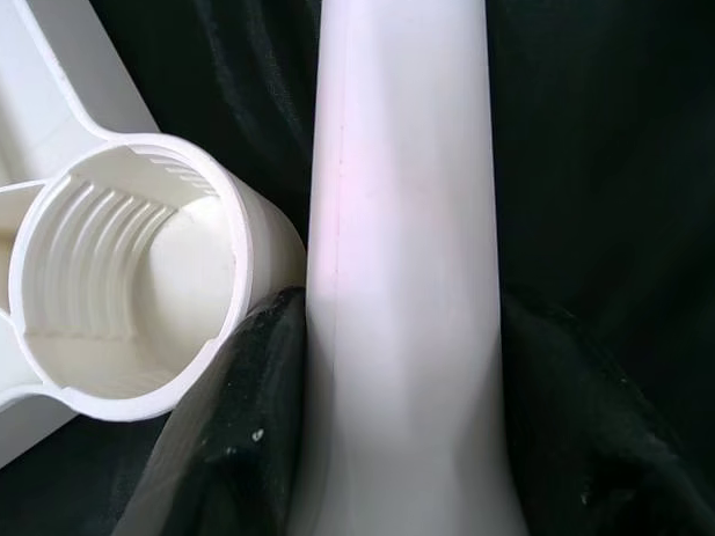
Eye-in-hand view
What distance separates the spot at pixel (x=478, y=431) from the camera?
[a] 38 mm [b] 75 mm [c] 288 mm [d] 147 mm
[b] 75 mm
Distance, the empty corner socket at (x=119, y=292) to the spot at pixel (x=478, y=431)?
[a] 94 mm [b] 910 mm [c] 427 mm [d] 200 mm
[a] 94 mm
How far are the spot at pixel (x=257, y=339) and the spot at pixel (x=27, y=218) from each other?
[a] 61 mm [b] 108 mm
[a] 61 mm
Compute the depth difference, the empty corner socket at (x=119, y=292) minus the spot at pixel (x=257, y=339).
[a] 77 mm [b] 45 mm
[b] 45 mm
Which has the larger distance to the camera, the spot at pixel (x=94, y=235) or the spot at pixel (x=454, y=263)?
[a] the spot at pixel (x=454, y=263) [b] the spot at pixel (x=94, y=235)
[b] the spot at pixel (x=94, y=235)
What is the distance between the camera and the spot at pixel (x=504, y=17)?
[a] 470 mm [b] 106 mm [c] 50 mm [d] 223 mm
[b] 106 mm
Looking at this photo, what's the depth of the spot at pixel (x=197, y=15)?
[a] 64 mm [b] 32 mm [c] 125 mm
[c] 125 mm
Can you tell if the spot at pixel (x=27, y=218) is more than 200 mm away from the camera?
[a] Yes [b] No
[b] No
